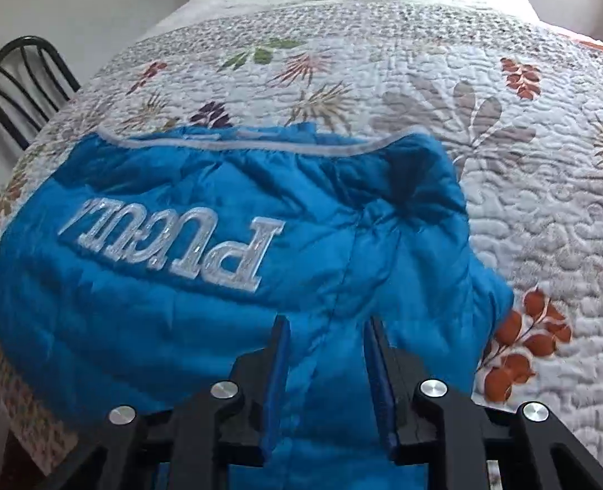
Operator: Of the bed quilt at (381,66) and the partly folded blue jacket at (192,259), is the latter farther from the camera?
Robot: no
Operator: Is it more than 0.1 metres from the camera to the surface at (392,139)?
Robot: yes
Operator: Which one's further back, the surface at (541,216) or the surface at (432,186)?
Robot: the surface at (541,216)
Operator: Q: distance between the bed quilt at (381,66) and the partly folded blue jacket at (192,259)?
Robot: 0.329 metres
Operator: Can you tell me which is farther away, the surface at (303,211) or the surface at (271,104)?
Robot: the surface at (271,104)
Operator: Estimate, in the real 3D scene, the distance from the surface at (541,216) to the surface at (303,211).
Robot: 0.185 metres
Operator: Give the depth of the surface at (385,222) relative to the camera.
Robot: 0.199 metres
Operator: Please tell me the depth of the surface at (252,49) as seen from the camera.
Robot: 0.480 metres
